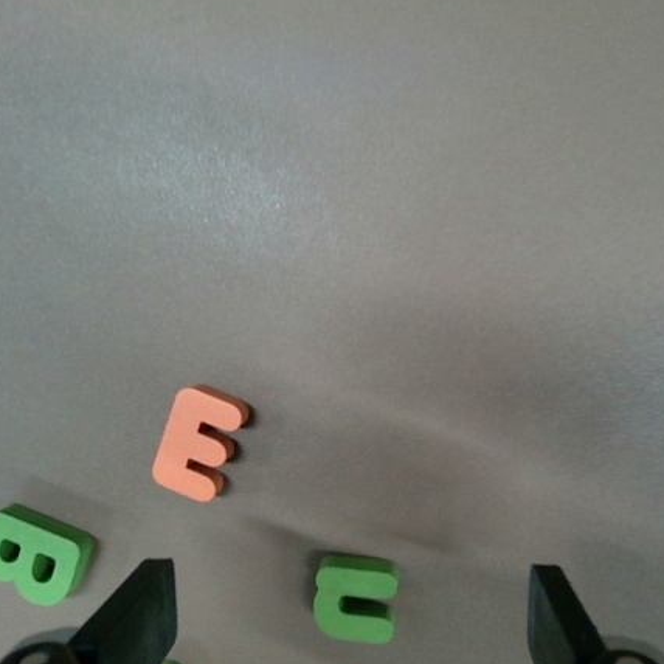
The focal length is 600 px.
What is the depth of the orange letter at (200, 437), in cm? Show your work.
Physical size ≈ 3.4 cm
Opposite edges: (180, 494), (218, 391)
Size in the image = √((218 - 180)² + (494 - 391)²) = 110 px
Distance from the camera = focal length · physical size / size in the image = 600 · 3.4 / 110 = 18.5 cm
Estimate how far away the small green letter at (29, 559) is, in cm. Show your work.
Physical size ≈ 2.4 cm
Opposite edges: (19, 588), (47, 516)
Size in the image = √((47 - 19)² + (588 - 516)²) = 77 px
Distance from the camera = focal length · physical size / size in the image = 600 · 2.4 / 77 = 18.7 cm
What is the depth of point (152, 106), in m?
0.17
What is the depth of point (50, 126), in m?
0.18
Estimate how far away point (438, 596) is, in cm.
18.9
